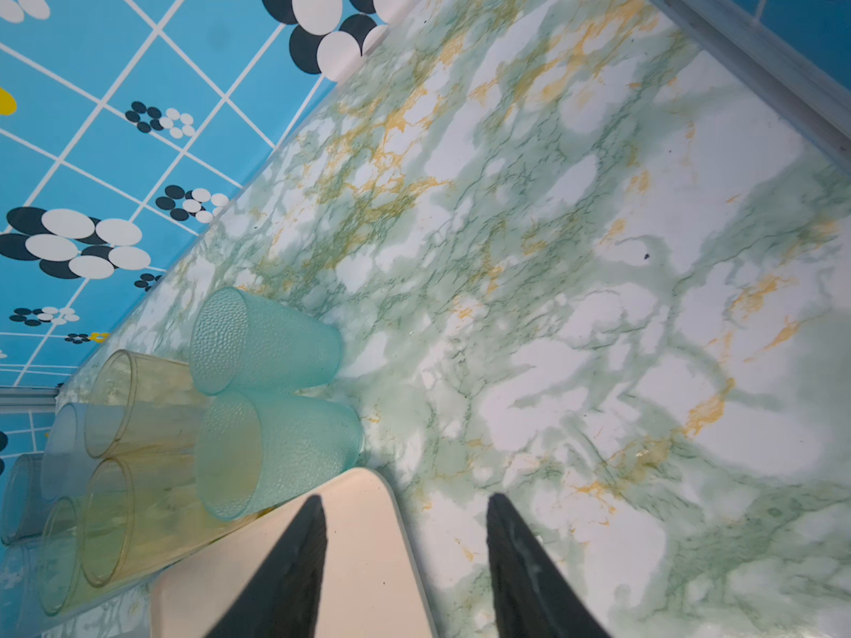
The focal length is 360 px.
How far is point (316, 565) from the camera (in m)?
0.084
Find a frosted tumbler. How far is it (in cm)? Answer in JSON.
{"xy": [260, 346], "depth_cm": 26.5}
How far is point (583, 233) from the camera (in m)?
0.257
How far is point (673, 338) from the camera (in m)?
0.219
